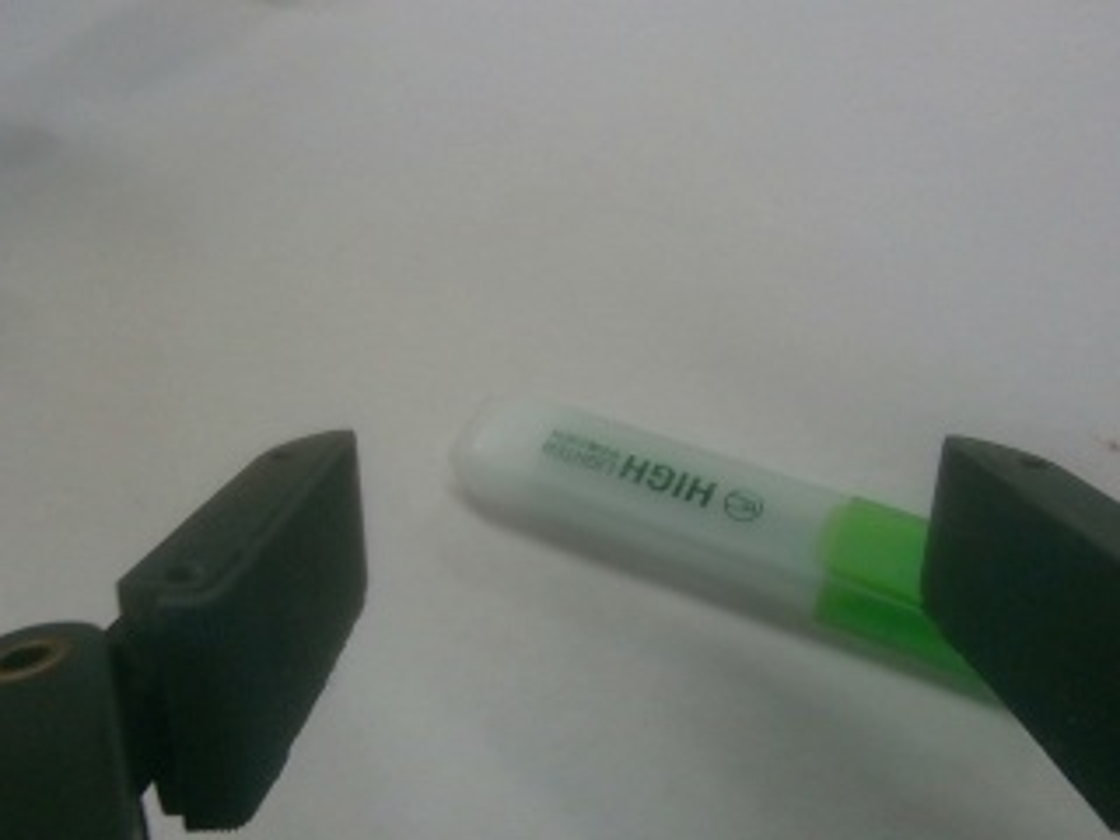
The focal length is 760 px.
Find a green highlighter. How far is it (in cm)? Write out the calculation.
Pixel: (813, 551)
Edges: (708, 578), (744, 464)
Apparent size = √((744 − 708)² + (578 − 464)²) = 120 px
Real size ≈ 2.3 cm
Distance = focal length × real size / apparent size = 760 × 2.3 / 120 = 14.6 cm
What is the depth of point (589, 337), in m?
0.196
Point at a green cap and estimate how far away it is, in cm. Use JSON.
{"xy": [869, 551], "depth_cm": 13.3}
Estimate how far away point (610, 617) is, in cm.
15.1
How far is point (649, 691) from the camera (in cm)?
14.1
